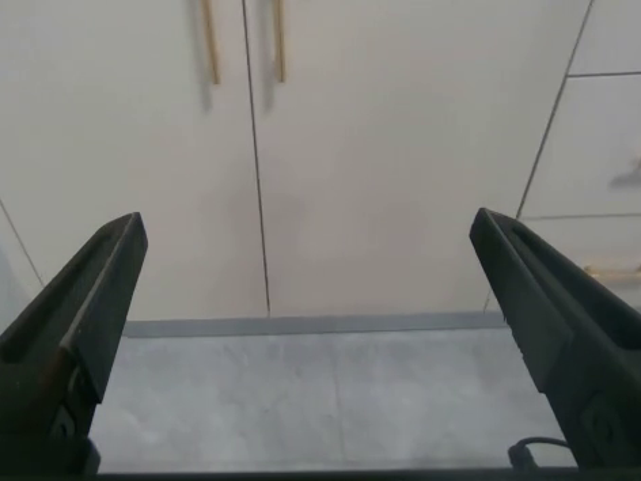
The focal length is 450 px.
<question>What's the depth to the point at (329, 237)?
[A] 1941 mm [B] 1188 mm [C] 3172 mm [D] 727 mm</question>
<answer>[D]</answer>
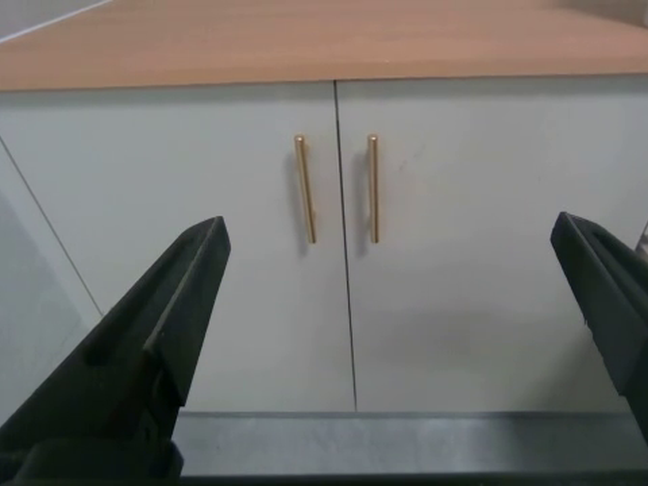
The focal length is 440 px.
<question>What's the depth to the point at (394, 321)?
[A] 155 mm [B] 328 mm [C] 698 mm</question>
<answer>[C]</answer>
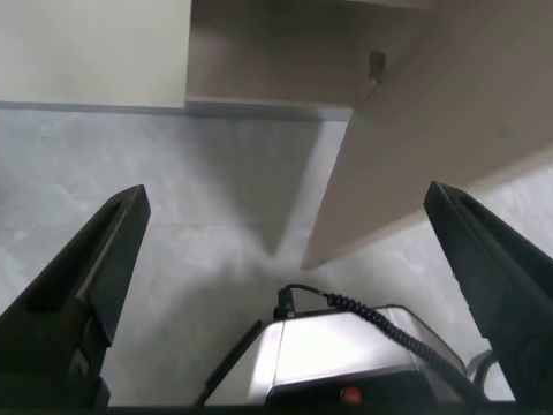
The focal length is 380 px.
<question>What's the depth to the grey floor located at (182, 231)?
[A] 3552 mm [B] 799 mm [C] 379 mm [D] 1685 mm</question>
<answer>[B]</answer>
